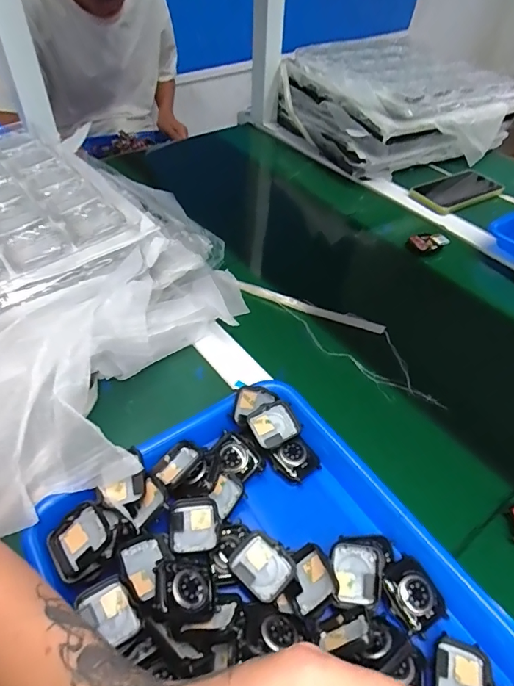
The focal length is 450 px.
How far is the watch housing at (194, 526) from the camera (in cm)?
34.5
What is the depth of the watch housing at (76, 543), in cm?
32.2
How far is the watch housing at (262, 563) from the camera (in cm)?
32.9
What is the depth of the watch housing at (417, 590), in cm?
32.2
